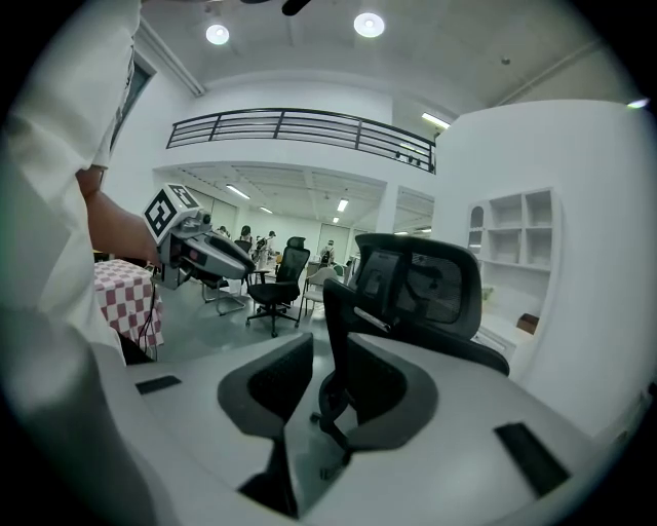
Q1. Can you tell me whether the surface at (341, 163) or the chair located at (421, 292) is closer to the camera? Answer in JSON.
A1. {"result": "chair located at (421, 292)"}

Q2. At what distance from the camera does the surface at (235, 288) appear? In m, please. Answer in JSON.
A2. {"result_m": 1.85}

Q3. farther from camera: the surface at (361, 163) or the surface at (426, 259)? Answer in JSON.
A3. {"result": "surface at (361, 163)"}

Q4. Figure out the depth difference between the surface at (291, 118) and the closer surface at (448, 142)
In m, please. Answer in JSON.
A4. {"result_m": 0.40}

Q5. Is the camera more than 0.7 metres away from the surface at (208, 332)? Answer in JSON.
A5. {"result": true}

